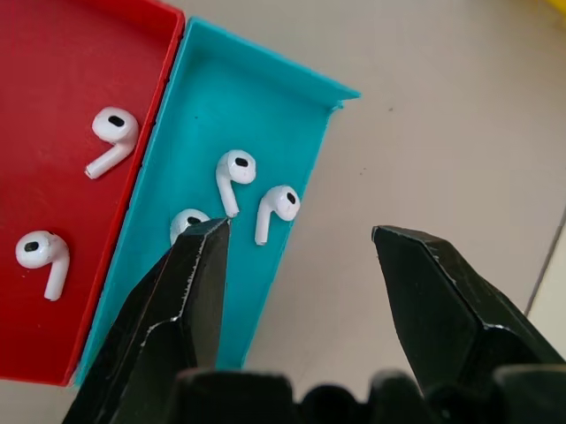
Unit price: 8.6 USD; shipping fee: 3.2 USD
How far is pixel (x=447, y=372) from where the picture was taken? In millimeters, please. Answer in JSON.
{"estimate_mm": 69}

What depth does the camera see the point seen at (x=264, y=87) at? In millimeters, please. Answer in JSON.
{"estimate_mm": 162}

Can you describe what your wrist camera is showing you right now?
A red tray and a teal tray sit side by side on a pale surface, with white wireless earbuds lying in both of them. The black jaws of my gripper reach in from the bottom of the view, and the left one covers part of the teal tray.

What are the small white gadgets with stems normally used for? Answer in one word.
Listening

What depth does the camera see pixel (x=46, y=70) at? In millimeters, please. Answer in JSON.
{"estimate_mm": 139}

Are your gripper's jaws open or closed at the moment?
My gripper's jaws are open, with a wide gap between them.

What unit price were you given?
The unit price I was given is 8.6 USD.

